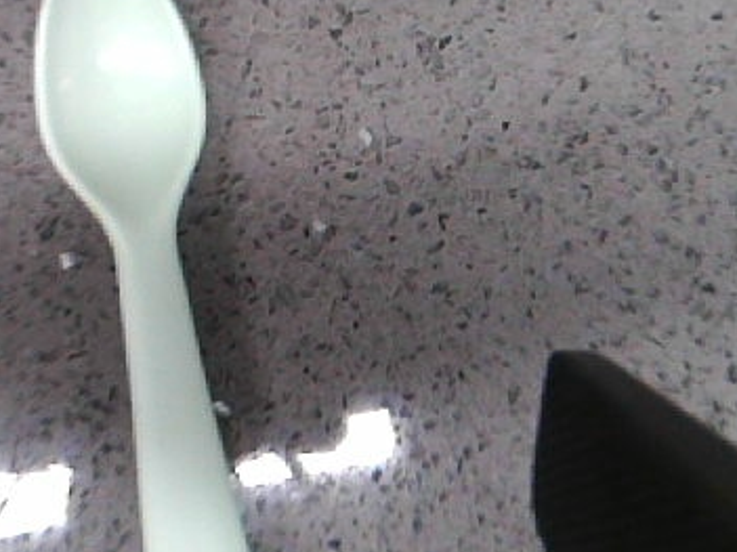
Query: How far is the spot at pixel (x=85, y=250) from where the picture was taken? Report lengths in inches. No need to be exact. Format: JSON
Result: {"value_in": 8}
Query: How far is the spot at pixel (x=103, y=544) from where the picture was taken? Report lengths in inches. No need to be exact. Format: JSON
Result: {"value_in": 8}
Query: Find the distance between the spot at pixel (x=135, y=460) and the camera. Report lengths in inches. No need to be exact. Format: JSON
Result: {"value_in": 8}
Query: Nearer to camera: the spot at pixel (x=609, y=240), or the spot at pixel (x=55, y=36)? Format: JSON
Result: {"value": "spot at pixel (x=55, y=36)"}
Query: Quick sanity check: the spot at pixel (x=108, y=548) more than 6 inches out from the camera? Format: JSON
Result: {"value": true}
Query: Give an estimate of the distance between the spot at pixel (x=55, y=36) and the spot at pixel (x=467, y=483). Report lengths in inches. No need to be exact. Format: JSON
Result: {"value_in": 5}
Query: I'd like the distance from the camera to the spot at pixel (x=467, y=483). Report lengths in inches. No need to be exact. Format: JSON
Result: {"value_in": 9}
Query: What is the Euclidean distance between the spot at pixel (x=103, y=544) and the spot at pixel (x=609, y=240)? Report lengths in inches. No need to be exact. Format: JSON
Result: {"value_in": 5}
